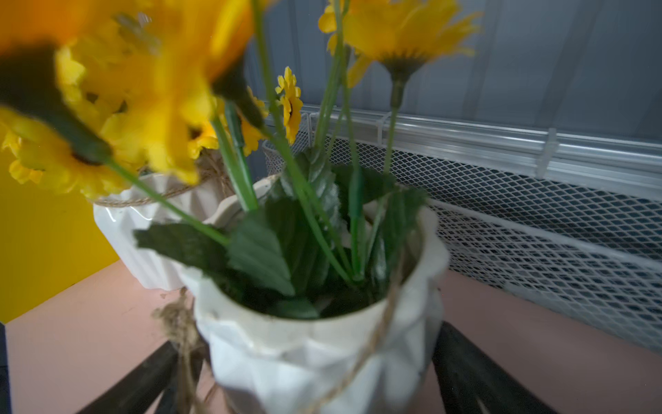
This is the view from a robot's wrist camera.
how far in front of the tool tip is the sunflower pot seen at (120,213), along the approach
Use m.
Around 0.05 meters
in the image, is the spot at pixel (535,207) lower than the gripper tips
No
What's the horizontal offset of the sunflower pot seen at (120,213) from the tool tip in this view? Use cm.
Left 12 centimeters
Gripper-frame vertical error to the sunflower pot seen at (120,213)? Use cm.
Up 2 centimeters
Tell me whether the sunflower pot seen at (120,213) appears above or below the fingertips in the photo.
Above
